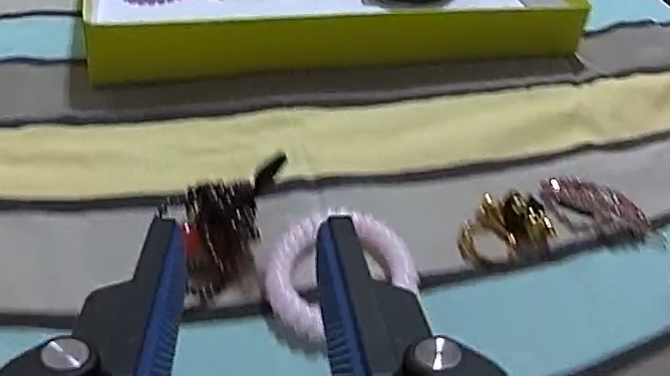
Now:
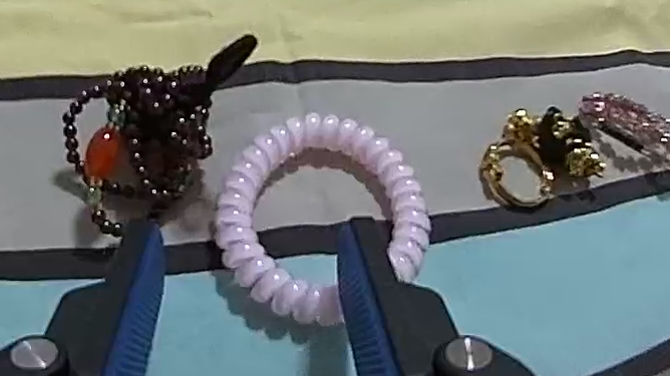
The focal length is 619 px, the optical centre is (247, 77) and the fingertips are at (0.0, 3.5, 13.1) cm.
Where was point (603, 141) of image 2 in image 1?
[559, 214]
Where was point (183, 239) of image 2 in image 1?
[241, 299]
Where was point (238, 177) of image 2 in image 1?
[279, 254]
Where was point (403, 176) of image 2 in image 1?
[398, 248]
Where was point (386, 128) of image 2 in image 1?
[385, 217]
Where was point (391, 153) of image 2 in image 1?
[388, 233]
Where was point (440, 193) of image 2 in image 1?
[426, 258]
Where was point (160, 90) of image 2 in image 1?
[223, 196]
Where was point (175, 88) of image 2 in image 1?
[232, 194]
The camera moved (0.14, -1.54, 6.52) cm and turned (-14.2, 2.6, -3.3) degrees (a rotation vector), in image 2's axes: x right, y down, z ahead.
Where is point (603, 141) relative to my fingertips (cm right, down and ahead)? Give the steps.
Same point in image 1: (559, 214)
Lens distortion: noticeable, but triangulation still works here
Corrected for the turn = (559, 214) rotated by (14.2, -2.6, 3.3) degrees = (513, 73)
Shift in x = 513 - 603 = -90 px
Pixels from centre = 513 - 247 = 266 px
Depth = (focal length * move right - pixels from centre * move ahead) / shift = (619 * 0.14 - 266 * 6.52) / (-90) = (86.66 - 1734.32) / (-90) = -1647.66 / (-90) = 18.3 cm
Right of the camera ~ 12.0 cm
Down from the camera ~ 2.2 cm
From the fingertips = (right, down, depth) - fingertips = (12.0, 2.2, 18.3) - (0.0, 3.5, 13.1) = (12.0, -1.3, 5.2) cm
Between the fingers? no
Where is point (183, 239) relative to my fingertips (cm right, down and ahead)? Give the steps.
Same point in image 1: (241, 299)
Lens distortion: too large to triangulate
Depth ~ 14.0 cm
Right of the camera = (x - centre x) * depth / focal length = (183 - 247) * 14.0 / 619 = -1.4 cm
Down from the camera = (y - centre y) * depth / focal length = (239 - 77) * 14.0 / 619 = 3.7 cm
From the fingertips = (right, down, depth) - fingertips = (-1.4, 3.7, 14.0) - (0.0, 3.5, 13.1) = (-1.4, 0.2, 0.9) cm
Between the fingers? maybe
